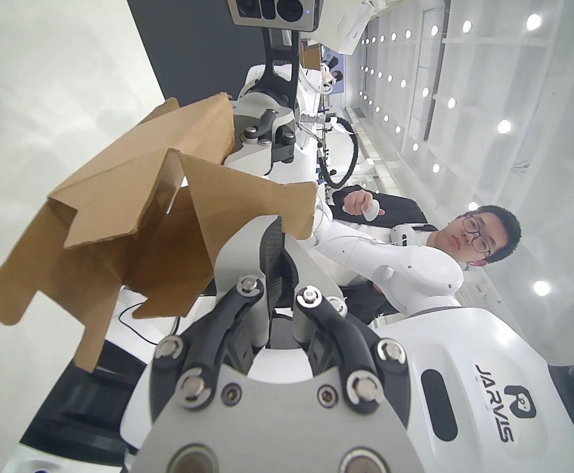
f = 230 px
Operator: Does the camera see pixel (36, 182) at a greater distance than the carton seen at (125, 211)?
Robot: yes
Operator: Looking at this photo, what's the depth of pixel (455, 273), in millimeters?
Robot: 411 millimeters
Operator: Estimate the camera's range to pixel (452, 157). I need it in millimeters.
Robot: 5015 millimeters
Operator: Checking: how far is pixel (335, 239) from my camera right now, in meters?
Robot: 0.49 meters
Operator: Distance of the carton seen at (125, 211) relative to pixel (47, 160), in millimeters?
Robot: 336 millimeters
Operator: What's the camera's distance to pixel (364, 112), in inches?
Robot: 301 inches
